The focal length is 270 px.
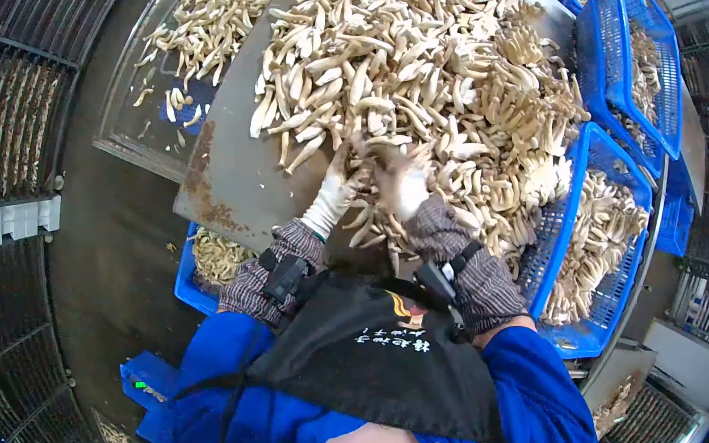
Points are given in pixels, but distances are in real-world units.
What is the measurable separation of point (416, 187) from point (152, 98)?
96.3 cm

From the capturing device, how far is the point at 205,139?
1.795ft

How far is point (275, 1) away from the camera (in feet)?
1.696

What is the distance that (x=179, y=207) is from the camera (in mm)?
562

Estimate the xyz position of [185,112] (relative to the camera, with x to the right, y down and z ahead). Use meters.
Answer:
(-0.570, -0.362, 0.736)

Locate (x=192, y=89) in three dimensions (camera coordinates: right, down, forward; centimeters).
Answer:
(-49.6, -39.7, 65.7)

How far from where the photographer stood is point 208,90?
26.10 inches

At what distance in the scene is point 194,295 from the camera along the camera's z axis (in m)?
1.177

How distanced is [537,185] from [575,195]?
3.75 inches

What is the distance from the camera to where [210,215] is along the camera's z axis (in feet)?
1.870

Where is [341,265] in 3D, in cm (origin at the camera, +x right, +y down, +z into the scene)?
(-2.8, 9.6, 59.6)

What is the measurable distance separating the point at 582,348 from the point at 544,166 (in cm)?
55.4

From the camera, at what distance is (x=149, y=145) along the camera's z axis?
75.1 centimetres

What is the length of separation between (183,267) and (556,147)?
1436 mm

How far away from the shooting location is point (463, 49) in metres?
0.478

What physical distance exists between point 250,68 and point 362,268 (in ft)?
1.741

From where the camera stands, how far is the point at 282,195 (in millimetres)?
581
